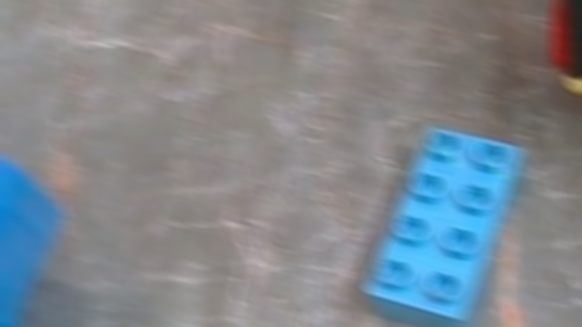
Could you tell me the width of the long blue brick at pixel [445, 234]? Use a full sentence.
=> The long blue brick at pixel [445, 234] is approximately 3.2 cm in width.
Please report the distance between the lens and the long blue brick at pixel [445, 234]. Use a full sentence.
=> The camera is separated from the long blue brick at pixel [445, 234] by 28.9 cm.
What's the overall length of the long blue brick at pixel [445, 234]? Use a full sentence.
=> The maximum extent of the long blue brick at pixel [445, 234] is roughly 6.6 cm.
